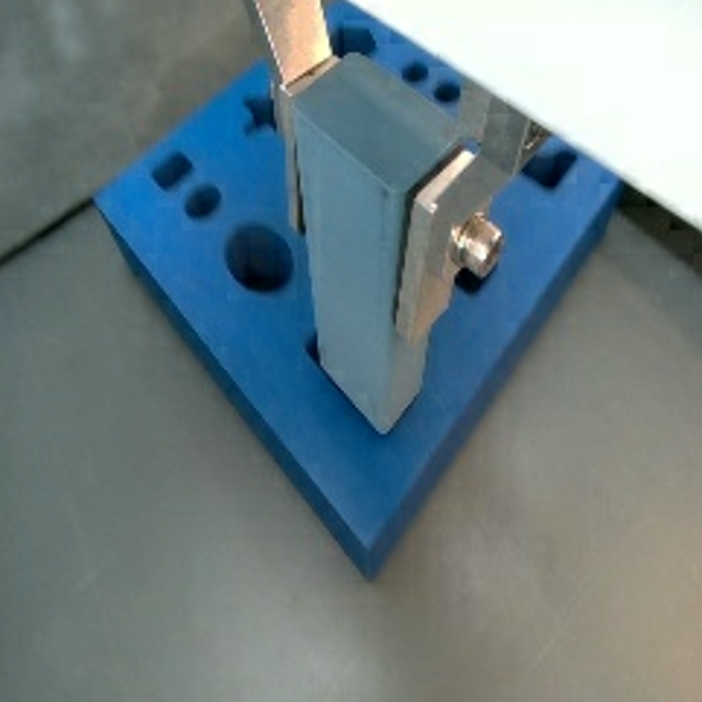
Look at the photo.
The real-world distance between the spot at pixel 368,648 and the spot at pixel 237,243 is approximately 17.1 centimeters.
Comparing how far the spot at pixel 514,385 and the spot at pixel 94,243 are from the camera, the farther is the spot at pixel 94,243.
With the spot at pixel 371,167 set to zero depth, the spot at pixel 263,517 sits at 11.8 centimeters.
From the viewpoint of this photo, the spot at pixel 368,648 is 20.6 centimeters away.
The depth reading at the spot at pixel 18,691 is 20.5 centimeters.
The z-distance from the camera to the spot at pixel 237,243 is 25.7 centimeters.
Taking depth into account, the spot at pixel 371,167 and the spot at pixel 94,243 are 28.6 centimeters apart.
